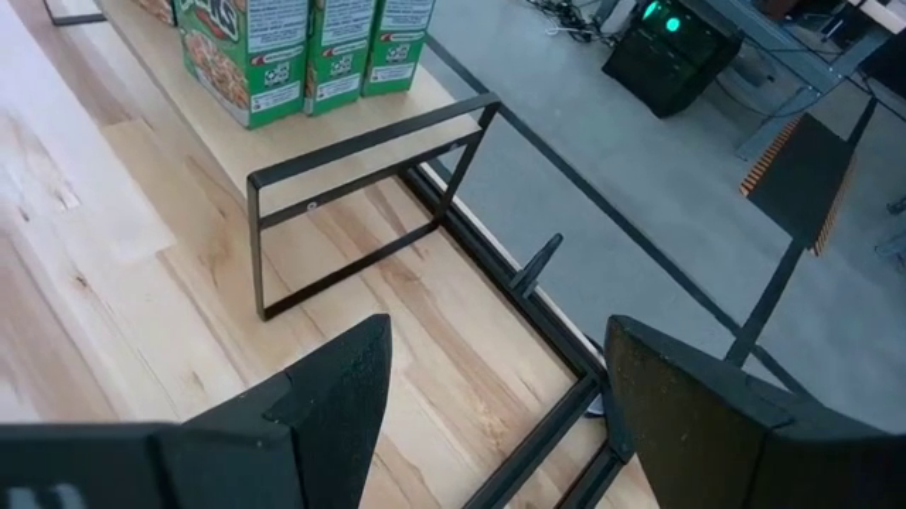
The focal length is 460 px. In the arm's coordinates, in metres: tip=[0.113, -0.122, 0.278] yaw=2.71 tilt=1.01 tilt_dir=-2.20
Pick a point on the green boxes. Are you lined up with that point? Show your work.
Green boxes: pixel (305, 50)
Where the gripper would land if it went straight down: (354, 501)
Gap right in the picture ≈ -0.084 m
Gap up in the picture ≈ 0.220 m
Picture right, in the arm's axes = (cos(yaw), sin(yaw)) = (cos(2.71), sin(2.71)) = (-0.908, 0.418)
Picture up, in the arm's axes = (-sin(yaw), cos(yaw)) = (-0.418, -0.908)
Move = gap right · picture right + gap up · picture up = -0.084 · (-0.908, 0.418) + 0.220 · (-0.418, -0.908) = (-0.016, -0.235) m
Goal = tip + move = (0.113, -0.122) + (-0.016, -0.235) = (0.097, -0.357) m
Distance to move = √((-0.016)² + (-0.235)²) = 0.236 m
Lined up (within 0.02 m)? 0.236 ≥ 0.02, so no
